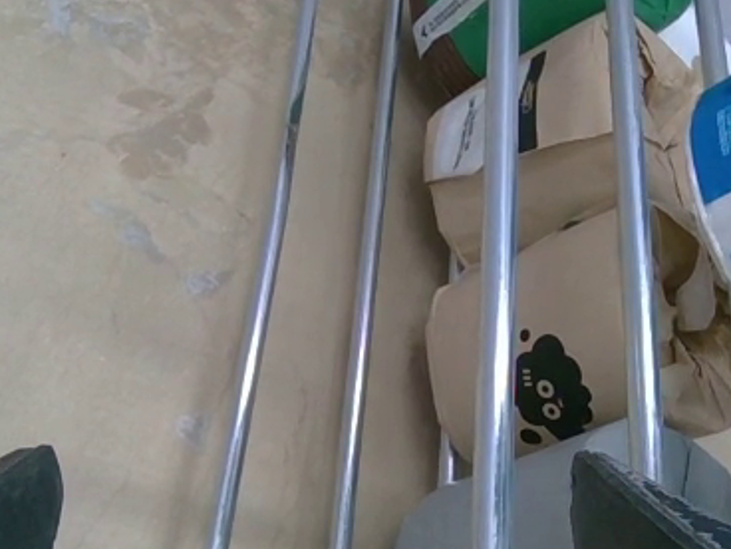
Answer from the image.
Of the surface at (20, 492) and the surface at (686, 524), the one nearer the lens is the surface at (686, 524).
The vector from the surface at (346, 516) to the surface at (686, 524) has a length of 30.6 centimetres.
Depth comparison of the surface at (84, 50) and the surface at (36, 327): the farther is the surface at (84, 50).
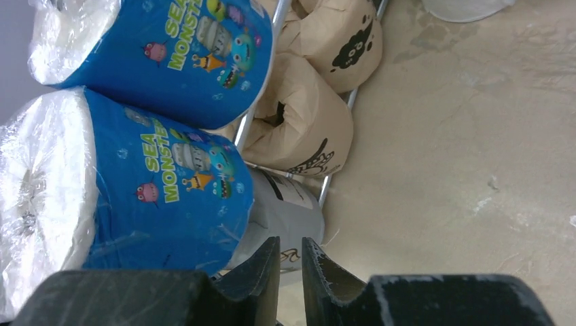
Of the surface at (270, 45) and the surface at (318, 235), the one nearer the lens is the surface at (270, 45).
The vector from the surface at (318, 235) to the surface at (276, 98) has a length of 16.8 centimetres.
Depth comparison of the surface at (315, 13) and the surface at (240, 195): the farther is the surface at (315, 13).
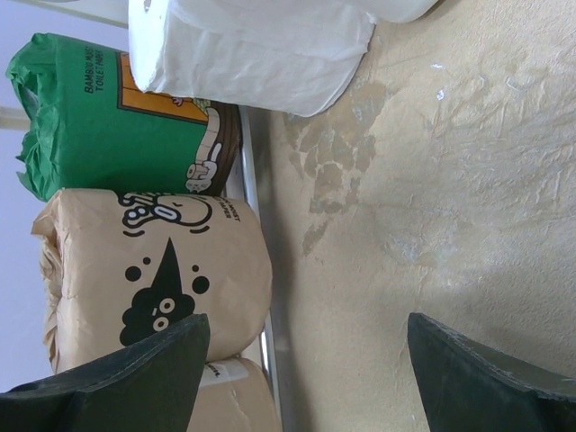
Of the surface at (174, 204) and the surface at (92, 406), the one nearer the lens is the surface at (92, 406).
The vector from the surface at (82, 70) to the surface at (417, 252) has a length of 21.4 centimetres.
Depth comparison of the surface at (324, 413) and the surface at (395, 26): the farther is the surface at (324, 413).
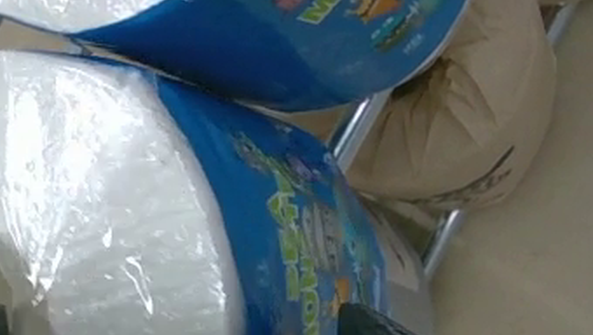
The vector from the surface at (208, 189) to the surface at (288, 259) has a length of 2.6 centimetres.
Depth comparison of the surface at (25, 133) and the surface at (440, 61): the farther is the surface at (440, 61).
